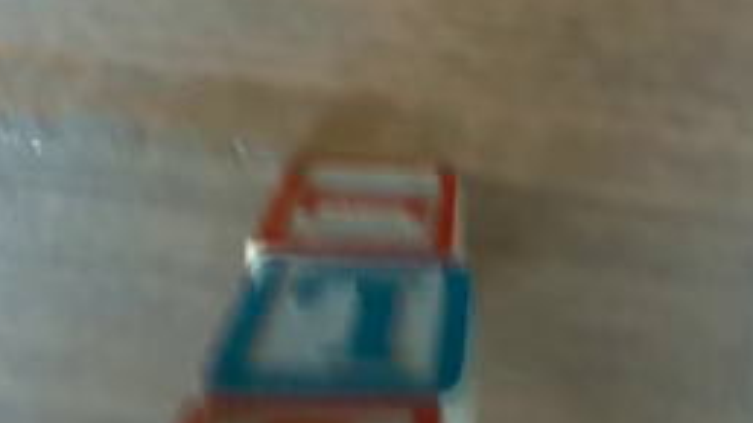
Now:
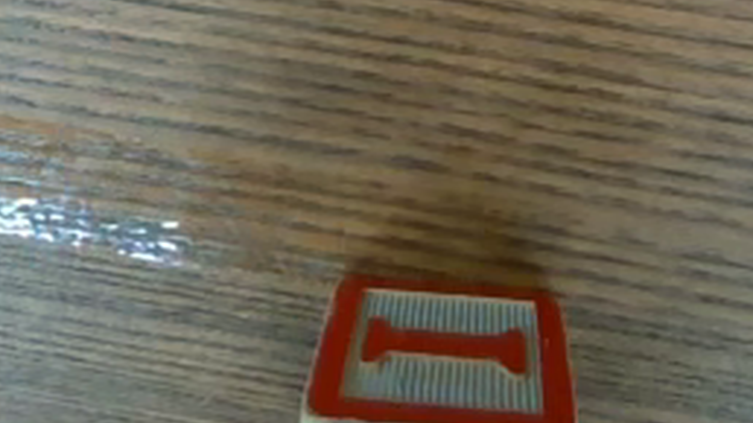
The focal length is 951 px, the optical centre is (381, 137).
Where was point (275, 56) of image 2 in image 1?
out of view
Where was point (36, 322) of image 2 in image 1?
[57, 213]
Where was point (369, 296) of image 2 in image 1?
[311, 177]
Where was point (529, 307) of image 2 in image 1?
[437, 182]
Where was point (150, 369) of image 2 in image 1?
[147, 248]
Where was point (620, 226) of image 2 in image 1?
[506, 115]
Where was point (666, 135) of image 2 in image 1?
[535, 41]
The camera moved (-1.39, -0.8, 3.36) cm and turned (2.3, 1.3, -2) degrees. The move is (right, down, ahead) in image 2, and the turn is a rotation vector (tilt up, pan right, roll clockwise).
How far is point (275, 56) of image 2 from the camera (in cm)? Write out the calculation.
Same point in image 1: out of view, so can't triangulate
Depth ≈ 11.8 cm
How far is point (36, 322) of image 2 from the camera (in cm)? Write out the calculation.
Same point in image 1: (57, 213)
Lens distortion: small
Corrected for the turn = (57, 213) rotated by (-2.3, -1.3, 2) degrees = (28, 240)
Disparity in y = 240 - 322 = -82 px
Pixels from centre = 240 - 137 = 103 px
Depth = (focal length × move down - pixels from centre × move ahead) / disparity = (951 × (-0.8) - 103 × 3.36) / (-82) = (-760.8 - 346.08) / (-82) = -1106.88 / (-82) = 13.5 cm
